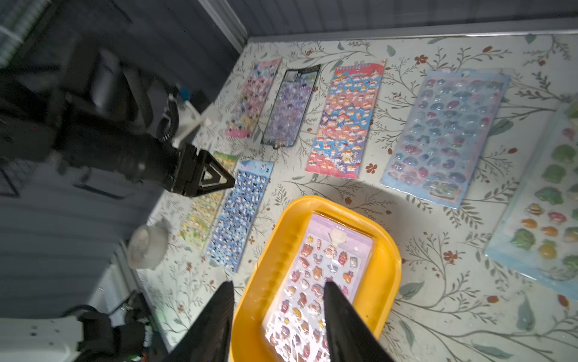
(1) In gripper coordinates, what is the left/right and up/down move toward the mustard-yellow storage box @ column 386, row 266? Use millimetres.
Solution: Right: 133 mm, down: 119 mm.
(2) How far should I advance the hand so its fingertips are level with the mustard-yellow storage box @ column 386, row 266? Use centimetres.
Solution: 12.0 cm.
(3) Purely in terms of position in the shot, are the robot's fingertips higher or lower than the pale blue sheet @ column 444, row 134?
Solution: Lower.
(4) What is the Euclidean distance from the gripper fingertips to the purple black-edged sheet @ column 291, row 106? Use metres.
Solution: 0.413 m.
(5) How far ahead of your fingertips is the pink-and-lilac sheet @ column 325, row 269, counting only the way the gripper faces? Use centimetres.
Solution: 14.3 cm.
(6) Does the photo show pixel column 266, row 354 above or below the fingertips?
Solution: Below.
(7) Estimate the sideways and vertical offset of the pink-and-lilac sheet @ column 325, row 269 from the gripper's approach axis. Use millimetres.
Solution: Right: 64 mm, down: 151 mm.
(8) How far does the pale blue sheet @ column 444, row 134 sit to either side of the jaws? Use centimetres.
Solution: Right: 23.1 cm.
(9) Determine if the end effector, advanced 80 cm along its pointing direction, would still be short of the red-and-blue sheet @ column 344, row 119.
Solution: Nope.
